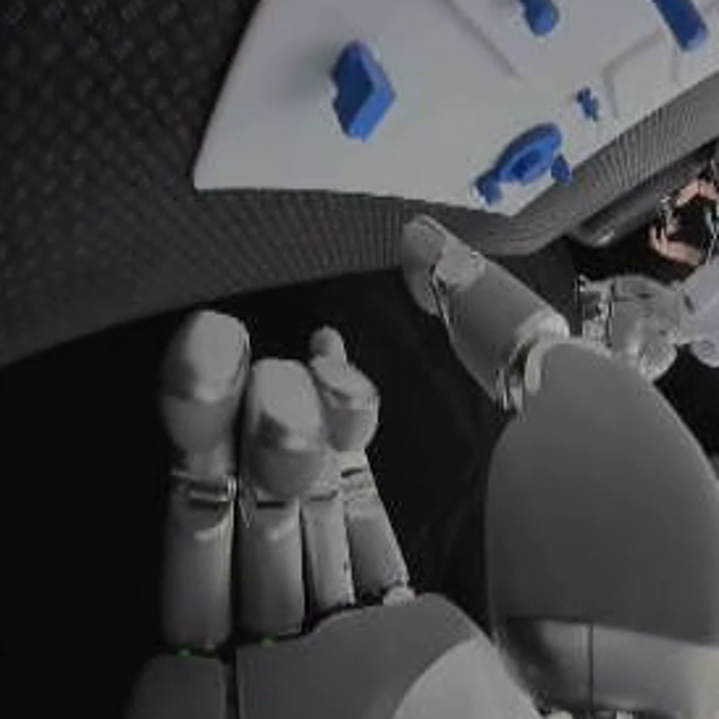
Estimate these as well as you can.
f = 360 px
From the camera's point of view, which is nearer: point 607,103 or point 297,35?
Of point 297,35 and point 607,103, the one nearer the lens is point 297,35.
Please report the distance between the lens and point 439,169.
Measured from the camera, point 439,169 is 0.232 m away.
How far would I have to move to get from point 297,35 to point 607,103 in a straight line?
Measured in 3D, the distance from point 297,35 to point 607,103 is 0.259 m.
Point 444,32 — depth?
From the viewpoint of this photo, point 444,32 is 0.121 m away.
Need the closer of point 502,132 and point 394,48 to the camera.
Looking at point 502,132 and point 394,48, what sits nearer the lens is point 394,48.
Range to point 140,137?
By my estimate, point 140,137 is 0.110 m from the camera.
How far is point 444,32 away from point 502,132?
In the real scene, point 444,32 and point 502,132 are separated by 0.114 m, point to point.
